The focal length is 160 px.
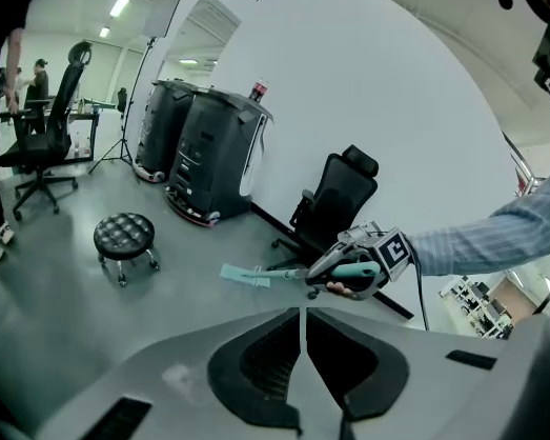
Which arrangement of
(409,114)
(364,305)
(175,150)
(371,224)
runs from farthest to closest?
(175,150) > (364,305) > (409,114) > (371,224)

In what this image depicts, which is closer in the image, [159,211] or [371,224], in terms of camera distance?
[371,224]

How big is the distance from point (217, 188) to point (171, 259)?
64.8cm

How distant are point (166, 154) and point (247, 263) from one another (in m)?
1.503

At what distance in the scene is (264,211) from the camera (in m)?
1.891

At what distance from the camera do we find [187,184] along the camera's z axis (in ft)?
4.249

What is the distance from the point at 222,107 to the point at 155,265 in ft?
3.707

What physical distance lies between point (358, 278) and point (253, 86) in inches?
67.64

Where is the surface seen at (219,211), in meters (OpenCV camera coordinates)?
(-0.521, -0.086, 1.472)

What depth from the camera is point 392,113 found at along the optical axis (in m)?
1.038

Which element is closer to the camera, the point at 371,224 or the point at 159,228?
the point at 371,224

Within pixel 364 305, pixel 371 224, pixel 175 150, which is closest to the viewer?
pixel 371 224

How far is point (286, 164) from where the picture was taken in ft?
5.308

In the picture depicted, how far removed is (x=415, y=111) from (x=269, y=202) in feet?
5.728

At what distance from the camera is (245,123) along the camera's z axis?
1.144 metres

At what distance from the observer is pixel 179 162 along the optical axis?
130.2cm

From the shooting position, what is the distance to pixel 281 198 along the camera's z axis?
5.731ft

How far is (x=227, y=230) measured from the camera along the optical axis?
59.74 inches

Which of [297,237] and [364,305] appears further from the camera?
[364,305]

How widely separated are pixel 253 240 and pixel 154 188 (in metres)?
1.221

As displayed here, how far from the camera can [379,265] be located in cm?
19.9

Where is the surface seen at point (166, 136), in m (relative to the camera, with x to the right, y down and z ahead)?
(-1.177, -0.898, 1.487)

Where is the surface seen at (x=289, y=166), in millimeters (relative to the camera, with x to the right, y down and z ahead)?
(144, -553, 1607)
